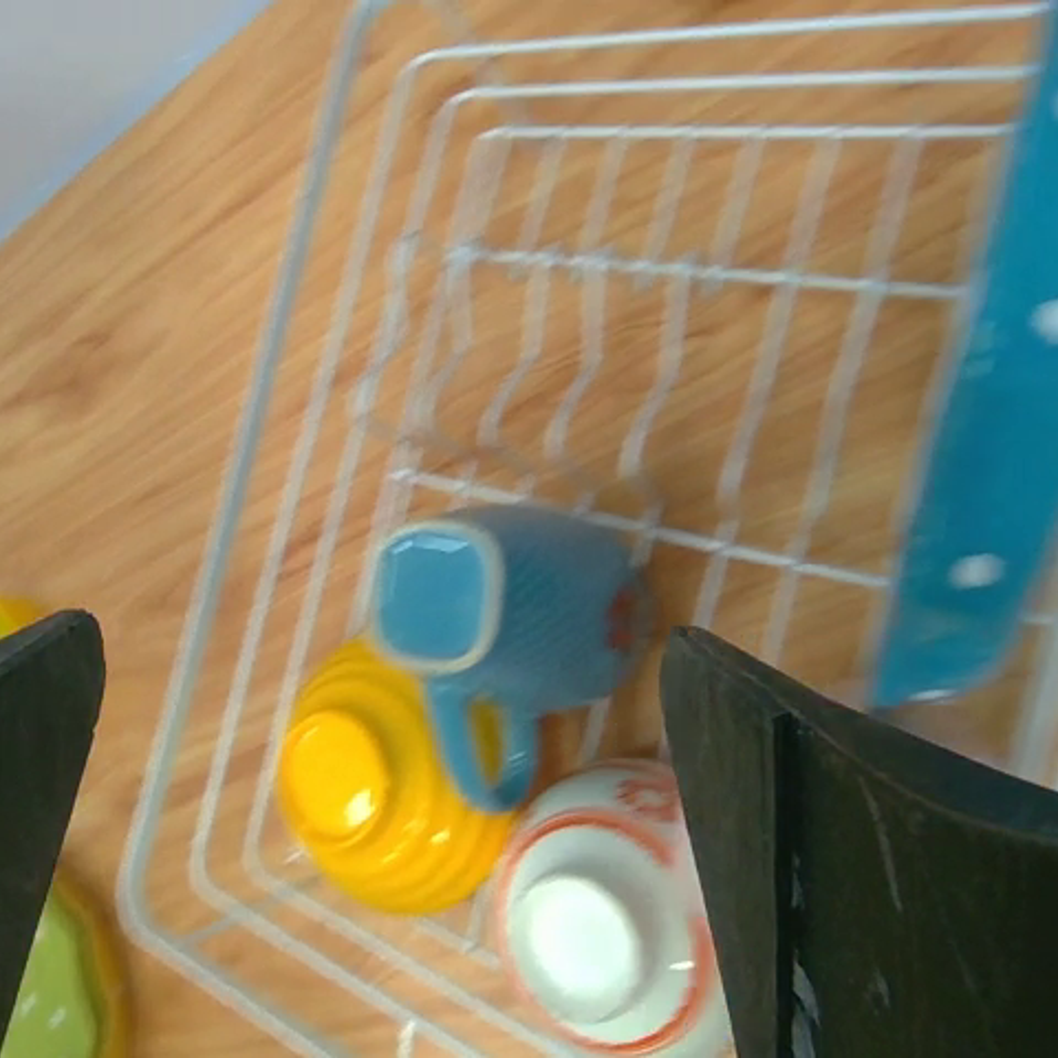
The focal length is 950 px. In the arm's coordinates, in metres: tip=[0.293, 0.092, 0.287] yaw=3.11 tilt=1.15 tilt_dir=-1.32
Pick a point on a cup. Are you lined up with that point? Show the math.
Cup: pixel (510, 618)
Spot straight below the gripper: (778, 679)
Gap right in the picture ≈ -0.053 m
Gap up in the picture ≈ 0.018 m
Picture right, in the arm's axes = (cos(yaw), sin(yaw)) = (cos(3.11), sin(3.11)) = (-1.000, 0.032)
Picture up, in the arm's axes = (-sin(yaw), cos(yaw)) = (-0.032, -1.000)
Move = gap right · picture right + gap up · picture up = -0.053 · (-1.000, 0.032) + 0.018 · (-0.032, -1.000) = (0.052, -0.020) m
Goal = tip + move = (0.293, 0.092) + (0.052, -0.020) = (0.345, 0.072) m
Distance to move = √(0.052² + (-0.020)²) = 0.056 m
Lined up (within 0.02 m)? 0.056 ≥ 0.02, so no
